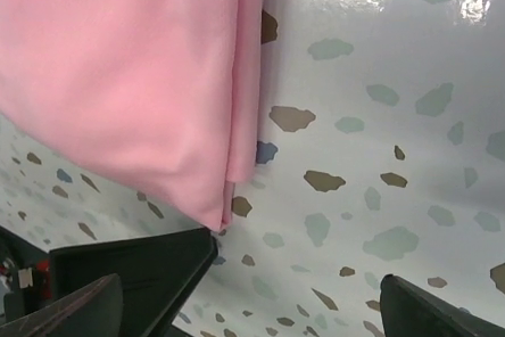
### do i go right to grab the pink cloth at <121, 54>? Answer yes or no.
no

### How far ahead along the tool axis is the pink cloth at <121, 54> from the TCP, in millimeters?
94 mm from the fingertips.

